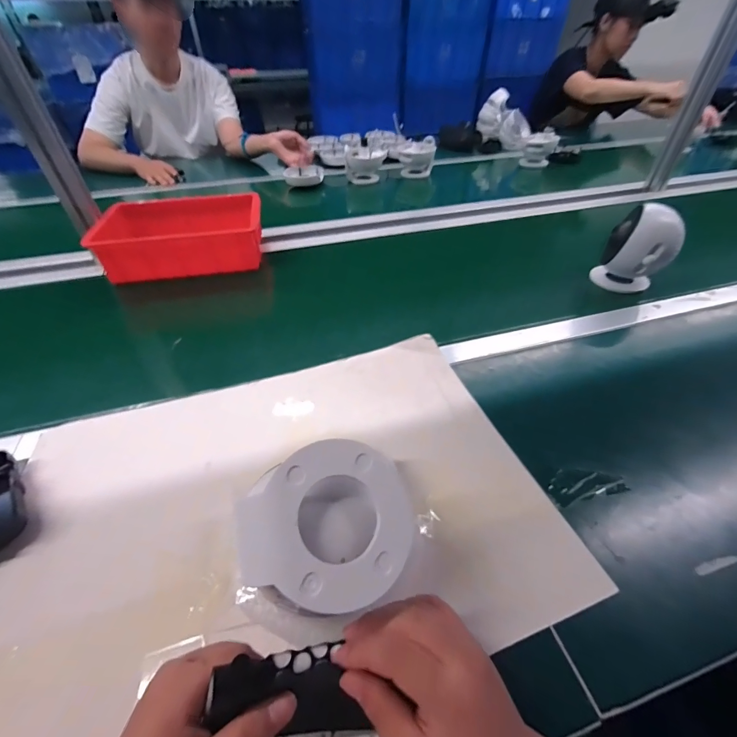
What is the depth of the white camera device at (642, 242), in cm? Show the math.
Edges: (675, 209), (602, 289)
Actual span ~ 18.1 cm
Apparent span = sqrt((675 - 602)**2 + (289 - 209)**2) = 108 px
Focal length ~ 360 px
Depth = focal length * actual span / apparent span = 360 * 18.1 / 108 = 60.3 cm
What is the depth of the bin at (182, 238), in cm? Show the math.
Edges: (82, 246), (261, 229)
Actual span ~ 36.2 cm
Apparent span = sqrt((261 - 82)**2 + (246 - 229)**2) = 180 px
Depth = focal length * actual span / apparent span = 360 * 36.2 / 180 = 72.4 cm
